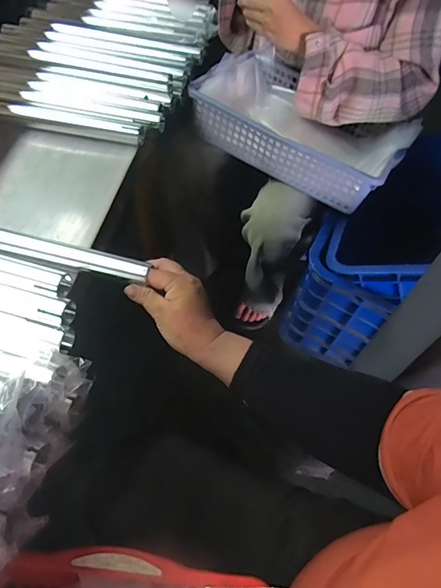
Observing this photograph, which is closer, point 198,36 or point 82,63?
point 82,63

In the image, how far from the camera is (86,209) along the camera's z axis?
522 millimetres

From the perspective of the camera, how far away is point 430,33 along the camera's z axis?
0.630 metres

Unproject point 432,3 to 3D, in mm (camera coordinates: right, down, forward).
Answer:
(324, -445, 606)

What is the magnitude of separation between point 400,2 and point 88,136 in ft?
1.751

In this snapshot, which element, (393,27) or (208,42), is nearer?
(393,27)

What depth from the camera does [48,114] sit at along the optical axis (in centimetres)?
61.3

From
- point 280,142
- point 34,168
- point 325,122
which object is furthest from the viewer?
point 325,122

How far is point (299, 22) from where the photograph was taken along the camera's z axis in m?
0.627

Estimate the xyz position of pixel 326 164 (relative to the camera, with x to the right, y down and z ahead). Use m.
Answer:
(0.171, -0.208, 0.638)

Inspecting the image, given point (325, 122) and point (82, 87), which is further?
point (325, 122)

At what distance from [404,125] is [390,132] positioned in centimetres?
2.7

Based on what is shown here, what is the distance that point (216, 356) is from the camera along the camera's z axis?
0.402 m

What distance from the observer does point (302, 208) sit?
0.703 metres

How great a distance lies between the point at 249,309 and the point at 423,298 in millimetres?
632

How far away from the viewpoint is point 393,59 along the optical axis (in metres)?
0.655

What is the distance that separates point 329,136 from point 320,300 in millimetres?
322

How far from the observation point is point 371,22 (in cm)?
67.2

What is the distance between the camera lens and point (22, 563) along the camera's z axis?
0.306m

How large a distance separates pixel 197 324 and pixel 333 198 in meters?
0.400

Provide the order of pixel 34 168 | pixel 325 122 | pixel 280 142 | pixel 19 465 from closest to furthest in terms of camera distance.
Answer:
pixel 19 465 → pixel 34 168 → pixel 280 142 → pixel 325 122

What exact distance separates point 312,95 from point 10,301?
1.938 ft

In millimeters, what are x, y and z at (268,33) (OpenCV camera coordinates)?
(78, -421, 642)
